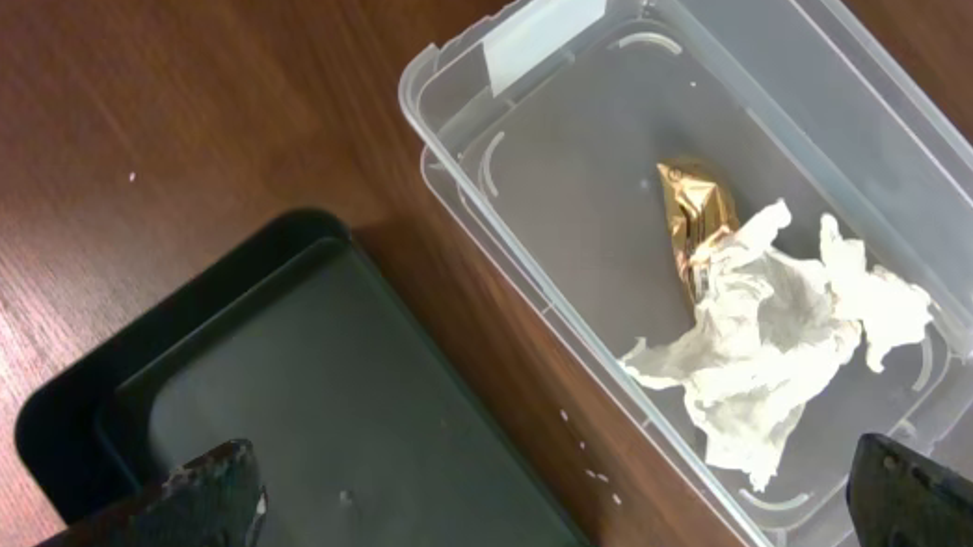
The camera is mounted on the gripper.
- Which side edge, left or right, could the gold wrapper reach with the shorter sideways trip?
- Right.
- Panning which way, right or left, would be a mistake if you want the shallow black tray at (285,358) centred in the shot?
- Right.
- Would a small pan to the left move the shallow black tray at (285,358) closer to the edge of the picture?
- No.
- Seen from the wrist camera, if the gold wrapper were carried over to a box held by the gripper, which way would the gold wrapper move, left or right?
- Left.
